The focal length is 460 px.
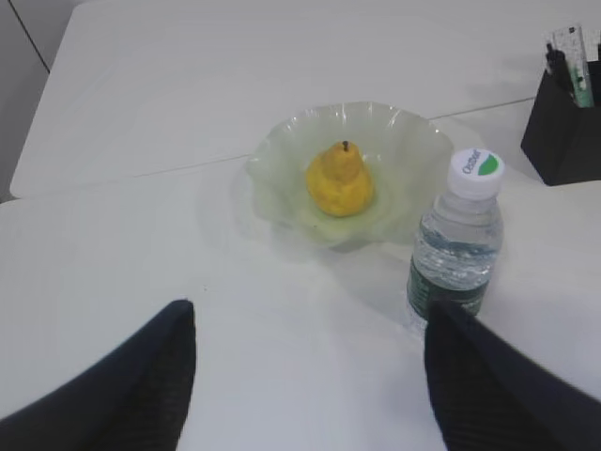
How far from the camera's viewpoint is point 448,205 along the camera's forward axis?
0.301 metres

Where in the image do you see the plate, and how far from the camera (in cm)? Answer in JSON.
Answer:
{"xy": [281, 151], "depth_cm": 52.7}

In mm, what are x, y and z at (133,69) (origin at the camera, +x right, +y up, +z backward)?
(-277, 234, -770)

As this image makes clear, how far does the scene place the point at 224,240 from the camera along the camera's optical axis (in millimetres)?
498

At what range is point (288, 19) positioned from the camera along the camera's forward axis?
33.01 inches

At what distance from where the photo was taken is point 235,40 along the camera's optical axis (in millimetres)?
801

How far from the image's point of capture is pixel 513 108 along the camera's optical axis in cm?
60.3

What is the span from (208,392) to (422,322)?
0.187 meters

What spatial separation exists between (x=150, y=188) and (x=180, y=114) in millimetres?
152

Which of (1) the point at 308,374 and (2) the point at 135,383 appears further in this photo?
(1) the point at 308,374

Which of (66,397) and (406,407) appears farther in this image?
(406,407)

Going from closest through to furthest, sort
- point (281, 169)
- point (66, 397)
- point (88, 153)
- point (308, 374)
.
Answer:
point (66, 397) → point (308, 374) → point (281, 169) → point (88, 153)

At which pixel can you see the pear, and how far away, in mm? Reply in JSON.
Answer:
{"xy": [339, 178], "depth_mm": 457}

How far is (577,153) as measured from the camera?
0.471 metres

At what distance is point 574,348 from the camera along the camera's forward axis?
1.248ft

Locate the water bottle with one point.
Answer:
(457, 247)

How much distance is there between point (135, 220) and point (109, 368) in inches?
18.56

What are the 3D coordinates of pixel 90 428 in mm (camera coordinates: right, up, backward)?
(-30, -31, -67)

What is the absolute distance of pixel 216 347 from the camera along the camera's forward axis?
0.412 metres

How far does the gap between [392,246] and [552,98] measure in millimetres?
220
